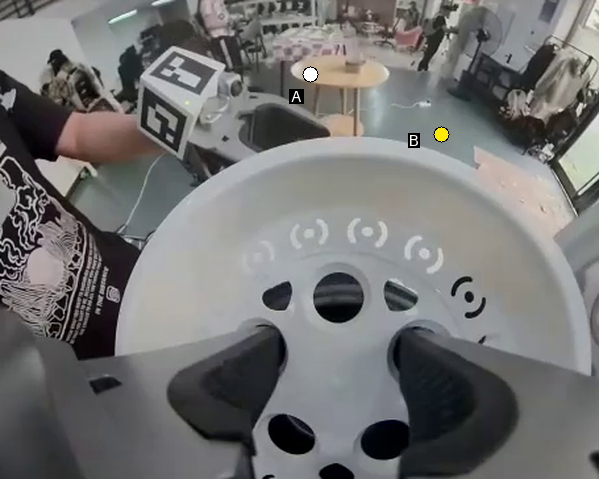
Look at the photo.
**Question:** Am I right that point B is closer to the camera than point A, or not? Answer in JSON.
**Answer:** {"result": false}

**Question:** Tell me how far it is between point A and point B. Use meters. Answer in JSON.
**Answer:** {"result_m": 1.90}

